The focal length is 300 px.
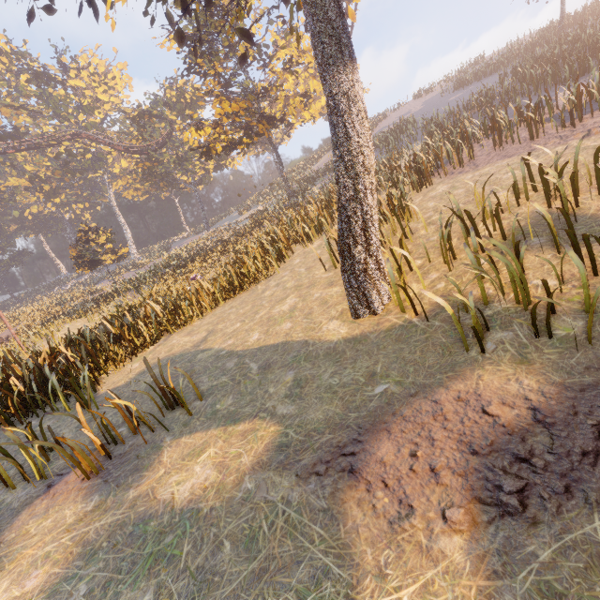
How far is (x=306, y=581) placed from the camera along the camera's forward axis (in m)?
2.38

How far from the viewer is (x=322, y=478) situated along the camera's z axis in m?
3.18

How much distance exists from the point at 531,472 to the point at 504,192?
745 centimetres

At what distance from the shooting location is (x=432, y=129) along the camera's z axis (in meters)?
20.0

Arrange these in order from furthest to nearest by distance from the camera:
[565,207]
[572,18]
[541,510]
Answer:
[572,18], [565,207], [541,510]

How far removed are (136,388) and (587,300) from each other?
27.9 ft

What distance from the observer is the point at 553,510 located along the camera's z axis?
2.20m

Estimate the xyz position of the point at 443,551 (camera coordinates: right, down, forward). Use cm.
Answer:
(107, 187, 223)

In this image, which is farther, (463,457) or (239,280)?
(239,280)

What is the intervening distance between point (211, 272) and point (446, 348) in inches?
695

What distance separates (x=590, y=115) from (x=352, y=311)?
1084 centimetres

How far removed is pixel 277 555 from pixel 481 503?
1786 millimetres

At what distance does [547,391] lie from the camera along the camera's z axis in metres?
2.99

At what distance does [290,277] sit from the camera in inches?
402

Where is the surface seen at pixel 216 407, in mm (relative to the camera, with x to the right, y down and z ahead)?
(-1478, 1891, 5285)

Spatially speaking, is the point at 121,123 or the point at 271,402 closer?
the point at 271,402

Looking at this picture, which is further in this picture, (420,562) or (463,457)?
(463,457)

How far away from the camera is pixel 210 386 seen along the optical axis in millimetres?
6047

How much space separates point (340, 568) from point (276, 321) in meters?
5.53

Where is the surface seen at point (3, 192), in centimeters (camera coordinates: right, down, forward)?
(-4744, -1716, 4797)

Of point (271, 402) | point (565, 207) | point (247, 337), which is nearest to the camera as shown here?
point (271, 402)

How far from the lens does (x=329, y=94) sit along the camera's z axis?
4.82 metres

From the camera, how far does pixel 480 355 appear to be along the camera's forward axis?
12.3 ft
